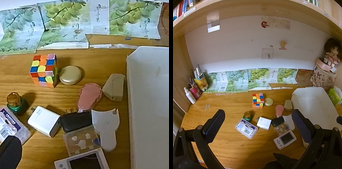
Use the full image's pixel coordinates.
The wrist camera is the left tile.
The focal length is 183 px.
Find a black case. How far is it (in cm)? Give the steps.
Position in the image: (77, 122)
Edges: (60, 125), (91, 116)
Apparent size = √((91 − 60)² + (125 − 116)²) = 32 px
True size ≈ 6.2 cm
Distance = focal length × true size / apparent size = 183 × 6.2 / 32 = 35.5 cm
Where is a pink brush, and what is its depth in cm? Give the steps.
Position in the image: (89, 97)
Edges: (79, 95), (99, 101)
Apparent size = √((99 − 79)² + (101 − 95)²) = 21 px
True size ≈ 4.3 cm
Distance = focal length × true size / apparent size = 183 × 4.3 / 21 = 37.5 cm
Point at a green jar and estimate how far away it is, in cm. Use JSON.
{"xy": [15, 102], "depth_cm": 35.5}
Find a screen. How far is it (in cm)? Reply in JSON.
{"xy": [82, 168], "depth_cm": 28.7}
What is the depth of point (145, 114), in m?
0.360
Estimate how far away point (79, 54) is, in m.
0.474
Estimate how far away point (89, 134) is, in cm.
33.0
